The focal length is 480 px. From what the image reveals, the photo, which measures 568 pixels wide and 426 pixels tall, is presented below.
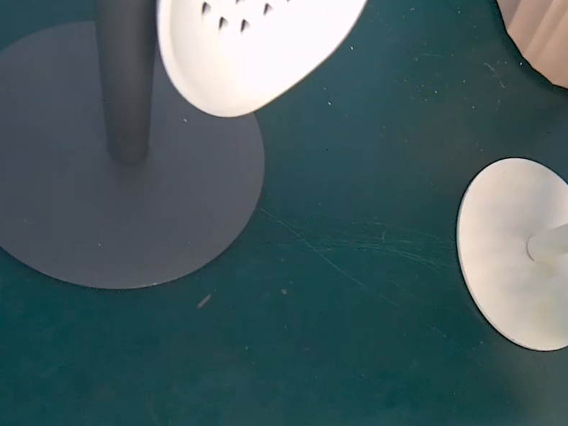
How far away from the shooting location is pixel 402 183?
316 mm

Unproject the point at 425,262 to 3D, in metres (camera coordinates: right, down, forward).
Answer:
(0.094, 0.031, 0.306)

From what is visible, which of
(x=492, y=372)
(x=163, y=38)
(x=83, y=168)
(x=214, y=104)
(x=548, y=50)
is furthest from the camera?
(x=548, y=50)

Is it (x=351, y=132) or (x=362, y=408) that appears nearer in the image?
(x=362, y=408)

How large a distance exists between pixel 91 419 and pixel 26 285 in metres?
0.064

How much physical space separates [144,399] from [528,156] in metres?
0.299

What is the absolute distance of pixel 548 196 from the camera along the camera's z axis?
0.339 meters

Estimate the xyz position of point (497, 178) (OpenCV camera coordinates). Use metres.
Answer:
(0.158, -0.023, 0.332)

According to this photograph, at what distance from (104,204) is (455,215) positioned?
0.687ft

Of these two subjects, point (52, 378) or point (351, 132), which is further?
point (351, 132)

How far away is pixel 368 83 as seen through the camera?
1.078ft

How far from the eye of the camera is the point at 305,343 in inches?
10.89

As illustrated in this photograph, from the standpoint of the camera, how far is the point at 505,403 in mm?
294

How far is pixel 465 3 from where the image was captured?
0.373m

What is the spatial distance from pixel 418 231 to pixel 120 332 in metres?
0.175

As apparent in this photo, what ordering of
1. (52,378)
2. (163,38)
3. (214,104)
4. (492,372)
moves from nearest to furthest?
(163,38) → (214,104) → (52,378) → (492,372)

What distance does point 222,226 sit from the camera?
27.9 cm

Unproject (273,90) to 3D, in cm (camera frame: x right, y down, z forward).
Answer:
(-0.2, -3.9, 17.2)

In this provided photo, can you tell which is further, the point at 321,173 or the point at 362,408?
the point at 321,173

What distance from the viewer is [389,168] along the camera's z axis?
0.317 meters

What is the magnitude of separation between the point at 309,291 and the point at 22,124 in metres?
0.159

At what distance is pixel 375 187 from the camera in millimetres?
311

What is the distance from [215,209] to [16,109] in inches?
3.92
